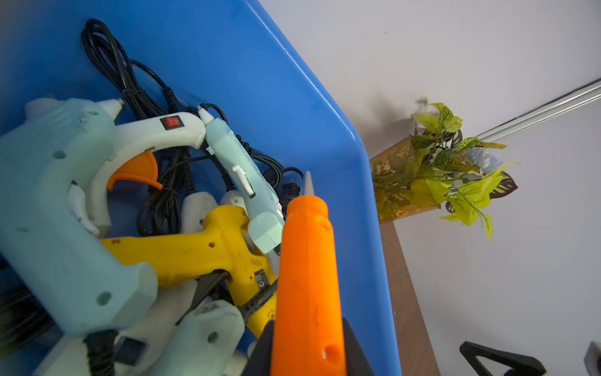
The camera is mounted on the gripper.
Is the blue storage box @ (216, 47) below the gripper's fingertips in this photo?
no
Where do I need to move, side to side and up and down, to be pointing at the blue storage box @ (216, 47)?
left by 8.4 cm and up by 12.2 cm
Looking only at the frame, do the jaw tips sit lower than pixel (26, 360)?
no
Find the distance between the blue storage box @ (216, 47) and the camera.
20.9 cm
